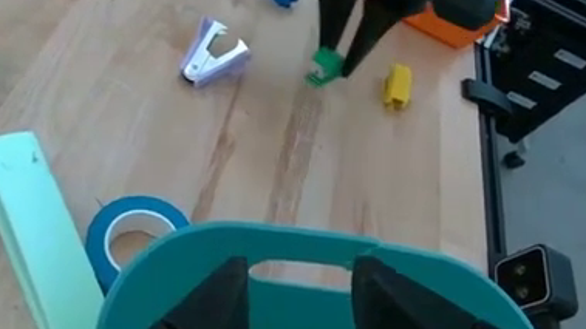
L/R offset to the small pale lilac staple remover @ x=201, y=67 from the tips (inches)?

1.9 in to the left

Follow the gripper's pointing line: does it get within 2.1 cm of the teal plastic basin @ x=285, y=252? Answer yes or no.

no

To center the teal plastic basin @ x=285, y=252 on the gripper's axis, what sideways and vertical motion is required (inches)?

0.1 in to the right; 1.6 in down

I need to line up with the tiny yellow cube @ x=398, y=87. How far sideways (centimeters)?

11.7 cm to the right

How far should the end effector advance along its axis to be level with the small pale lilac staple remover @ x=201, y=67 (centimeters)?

about 28.8 cm

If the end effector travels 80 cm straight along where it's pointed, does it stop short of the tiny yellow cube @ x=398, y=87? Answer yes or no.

no

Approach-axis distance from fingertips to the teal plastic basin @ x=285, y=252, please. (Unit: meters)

about 0.086 m

